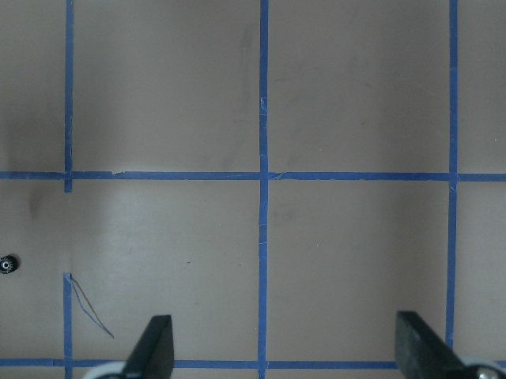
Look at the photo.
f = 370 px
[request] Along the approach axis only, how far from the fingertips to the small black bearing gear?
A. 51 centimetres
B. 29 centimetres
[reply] B.
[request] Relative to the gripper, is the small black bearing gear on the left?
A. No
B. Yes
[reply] B.
